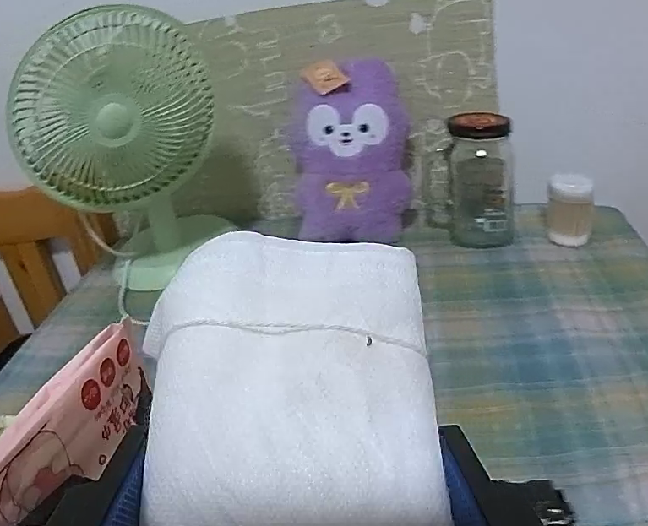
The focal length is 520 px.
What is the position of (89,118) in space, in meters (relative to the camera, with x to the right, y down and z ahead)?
(-0.218, -0.140, 0.443)

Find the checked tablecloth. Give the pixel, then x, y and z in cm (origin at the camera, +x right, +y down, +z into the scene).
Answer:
(595,366), at (22.0, 7.9, 37.4)

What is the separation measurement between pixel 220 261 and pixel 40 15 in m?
0.68

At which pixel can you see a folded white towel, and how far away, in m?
[295, 391], 0.109 m

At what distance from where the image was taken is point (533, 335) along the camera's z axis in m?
0.42

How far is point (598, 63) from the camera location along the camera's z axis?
557 mm

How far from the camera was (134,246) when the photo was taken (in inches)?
25.26

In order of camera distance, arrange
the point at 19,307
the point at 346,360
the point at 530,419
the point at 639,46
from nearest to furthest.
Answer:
the point at 346,360 → the point at 530,419 → the point at 639,46 → the point at 19,307

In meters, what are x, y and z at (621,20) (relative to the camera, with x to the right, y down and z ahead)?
(0.374, -0.309, 0.525)

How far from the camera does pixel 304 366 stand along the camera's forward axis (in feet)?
0.37

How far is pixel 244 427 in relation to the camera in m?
0.10

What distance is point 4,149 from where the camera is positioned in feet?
2.26

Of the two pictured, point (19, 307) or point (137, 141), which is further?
point (19, 307)

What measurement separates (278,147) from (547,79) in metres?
0.36

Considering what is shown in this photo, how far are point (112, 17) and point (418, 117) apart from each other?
376mm

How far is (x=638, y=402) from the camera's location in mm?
330

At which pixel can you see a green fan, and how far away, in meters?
(111,121), 0.442 meters

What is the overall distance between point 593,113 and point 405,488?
0.64 meters

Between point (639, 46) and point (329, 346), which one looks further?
point (639, 46)

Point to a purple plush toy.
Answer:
[351,163]

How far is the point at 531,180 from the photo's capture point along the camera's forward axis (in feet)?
2.10

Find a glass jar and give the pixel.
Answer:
[481,184]
